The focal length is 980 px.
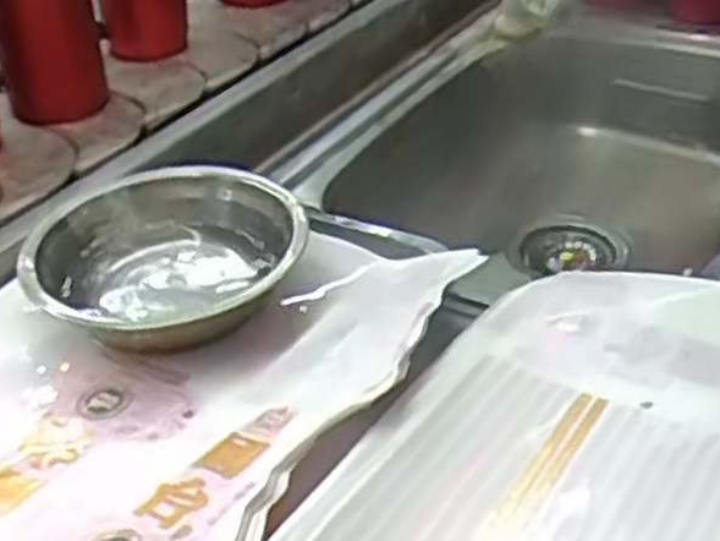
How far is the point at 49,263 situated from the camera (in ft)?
1.858

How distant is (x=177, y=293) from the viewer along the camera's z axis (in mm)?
581

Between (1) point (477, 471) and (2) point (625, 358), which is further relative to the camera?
(2) point (625, 358)

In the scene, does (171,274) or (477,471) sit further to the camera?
(171,274)

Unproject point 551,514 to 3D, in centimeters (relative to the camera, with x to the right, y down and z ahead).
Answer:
(8.7, 11.1, 44.9)

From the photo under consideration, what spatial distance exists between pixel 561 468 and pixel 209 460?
0.551 feet

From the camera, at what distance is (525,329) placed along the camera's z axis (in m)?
0.561

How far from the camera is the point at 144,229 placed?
0.654 metres

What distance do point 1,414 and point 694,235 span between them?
1.998ft

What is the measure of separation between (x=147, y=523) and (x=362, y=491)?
0.321 ft

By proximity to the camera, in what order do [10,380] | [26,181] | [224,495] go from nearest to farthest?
[224,495], [10,380], [26,181]

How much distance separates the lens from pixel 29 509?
0.458 m

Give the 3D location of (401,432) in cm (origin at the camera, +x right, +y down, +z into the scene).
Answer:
(2.0, 8.0, 48.4)

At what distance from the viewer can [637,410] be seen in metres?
0.488

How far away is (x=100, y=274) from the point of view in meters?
0.607

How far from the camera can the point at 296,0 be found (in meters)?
1.098

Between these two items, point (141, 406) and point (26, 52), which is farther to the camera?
point (26, 52)

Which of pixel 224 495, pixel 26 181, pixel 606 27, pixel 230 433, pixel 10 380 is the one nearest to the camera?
pixel 224 495

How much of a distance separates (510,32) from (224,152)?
0.364 m

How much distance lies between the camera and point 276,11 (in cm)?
108.4

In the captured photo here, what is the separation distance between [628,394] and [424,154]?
0.409m

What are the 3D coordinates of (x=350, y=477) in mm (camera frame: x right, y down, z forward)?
(-5, 97, 457)

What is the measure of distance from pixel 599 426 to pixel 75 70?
543 mm
